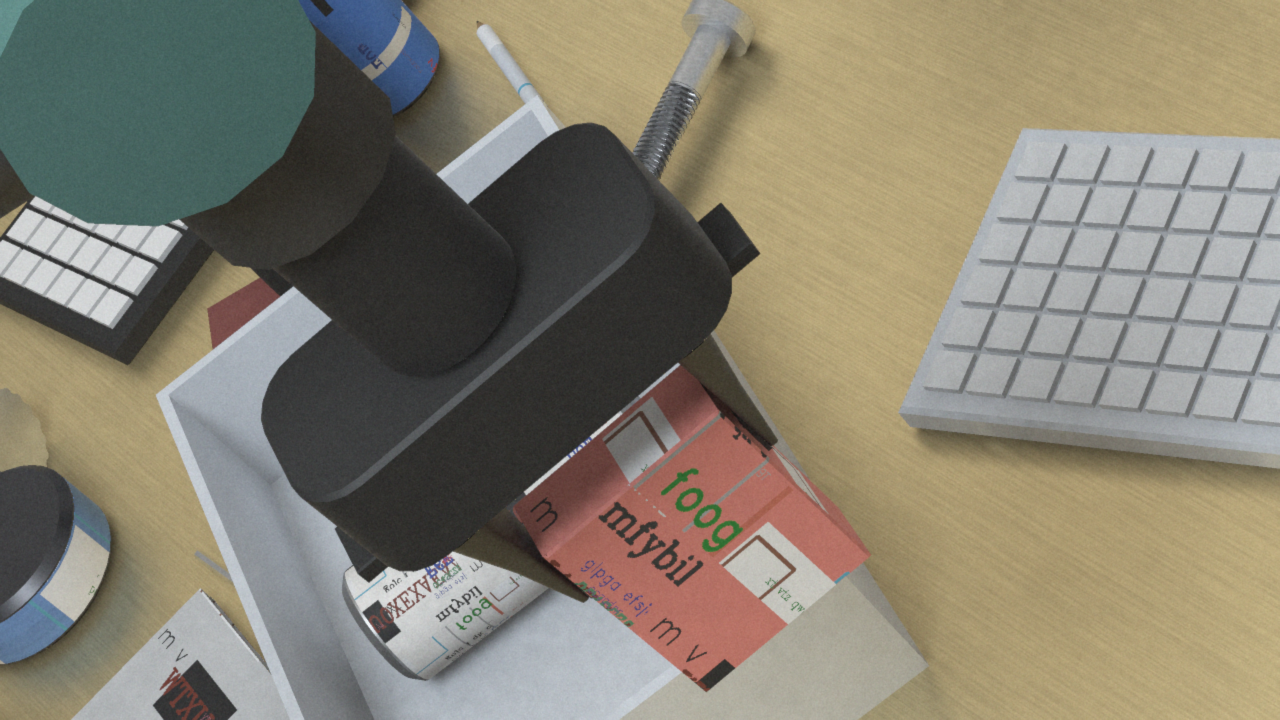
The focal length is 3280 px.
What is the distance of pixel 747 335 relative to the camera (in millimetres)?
1296

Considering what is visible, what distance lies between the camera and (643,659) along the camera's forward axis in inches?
48.23

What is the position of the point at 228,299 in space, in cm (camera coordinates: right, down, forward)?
(-18.2, -2.7, 144.8)

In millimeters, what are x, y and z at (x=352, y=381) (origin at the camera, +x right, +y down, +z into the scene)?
(-71, 5, 815)

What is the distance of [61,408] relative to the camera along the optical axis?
4.928 ft

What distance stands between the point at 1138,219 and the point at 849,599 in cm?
19.0

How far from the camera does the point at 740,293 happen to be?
131.1cm

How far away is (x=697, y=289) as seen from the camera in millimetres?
804

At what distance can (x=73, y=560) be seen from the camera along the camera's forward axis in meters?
1.398

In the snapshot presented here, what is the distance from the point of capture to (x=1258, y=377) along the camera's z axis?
1134 mm

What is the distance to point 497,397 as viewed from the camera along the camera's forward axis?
0.796m

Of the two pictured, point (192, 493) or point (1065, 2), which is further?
point (192, 493)

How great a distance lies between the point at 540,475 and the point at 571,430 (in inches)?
0.58

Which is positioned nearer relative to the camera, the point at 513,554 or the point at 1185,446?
the point at 513,554

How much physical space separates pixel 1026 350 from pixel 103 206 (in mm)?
557

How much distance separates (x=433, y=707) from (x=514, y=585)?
0.210 feet

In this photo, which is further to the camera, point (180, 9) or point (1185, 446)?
point (1185, 446)
